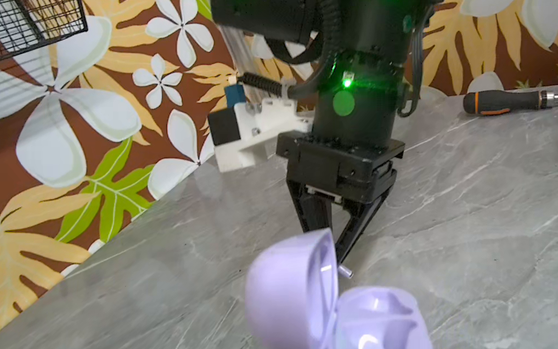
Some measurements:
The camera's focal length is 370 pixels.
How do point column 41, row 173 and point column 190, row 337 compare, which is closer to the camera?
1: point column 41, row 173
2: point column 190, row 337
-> 2
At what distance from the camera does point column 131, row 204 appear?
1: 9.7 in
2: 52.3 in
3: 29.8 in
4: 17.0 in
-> 3
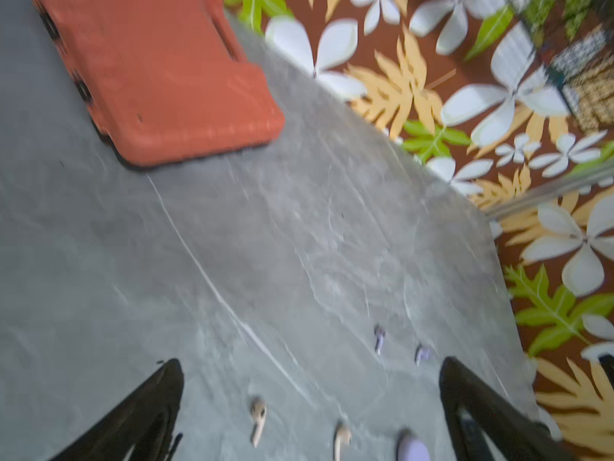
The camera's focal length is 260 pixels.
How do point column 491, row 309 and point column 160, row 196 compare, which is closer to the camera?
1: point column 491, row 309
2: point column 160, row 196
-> 2
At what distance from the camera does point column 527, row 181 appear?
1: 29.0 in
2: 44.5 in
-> 1
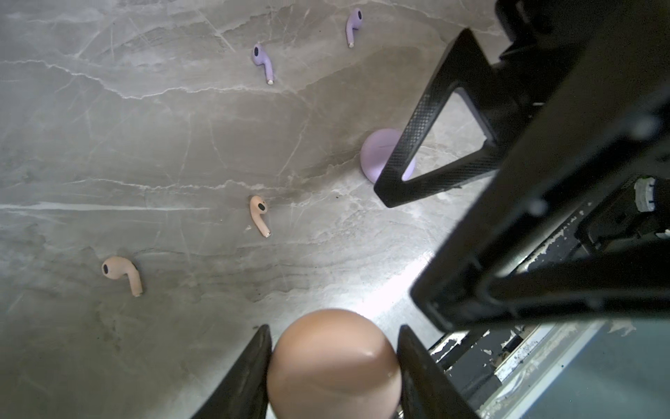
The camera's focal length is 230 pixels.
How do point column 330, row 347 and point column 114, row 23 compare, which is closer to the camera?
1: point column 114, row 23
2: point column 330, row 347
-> 2
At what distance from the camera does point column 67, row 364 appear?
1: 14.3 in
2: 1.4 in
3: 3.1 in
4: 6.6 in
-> 4
